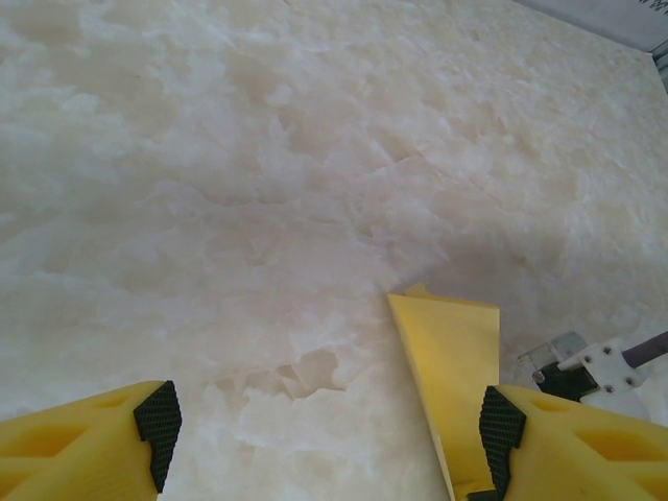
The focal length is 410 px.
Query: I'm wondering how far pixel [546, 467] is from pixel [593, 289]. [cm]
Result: 38.3 cm.
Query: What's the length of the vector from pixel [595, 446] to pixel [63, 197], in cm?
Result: 26.1 cm.
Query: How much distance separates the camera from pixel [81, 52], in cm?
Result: 26.2 cm.
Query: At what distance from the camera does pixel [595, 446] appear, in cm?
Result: 7.1 cm.
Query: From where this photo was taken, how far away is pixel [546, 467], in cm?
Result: 6.8 cm.
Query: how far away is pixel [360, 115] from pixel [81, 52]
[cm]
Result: 20.2 cm.
